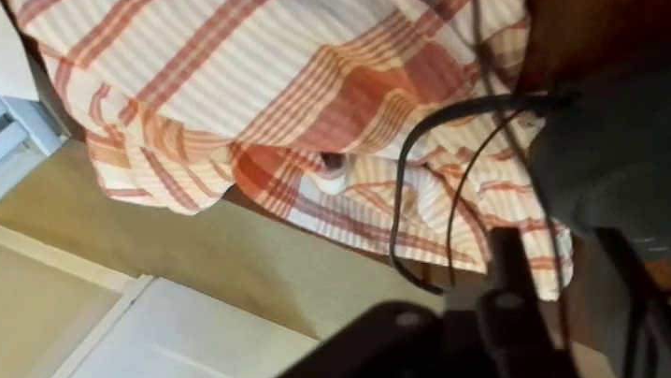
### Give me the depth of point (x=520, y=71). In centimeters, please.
29.1 cm

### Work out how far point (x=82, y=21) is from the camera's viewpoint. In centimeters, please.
28.5 cm

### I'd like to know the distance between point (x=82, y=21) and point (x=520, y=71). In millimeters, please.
178 mm

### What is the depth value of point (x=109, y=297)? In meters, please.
3.230 m

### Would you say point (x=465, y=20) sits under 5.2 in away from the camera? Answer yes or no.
no

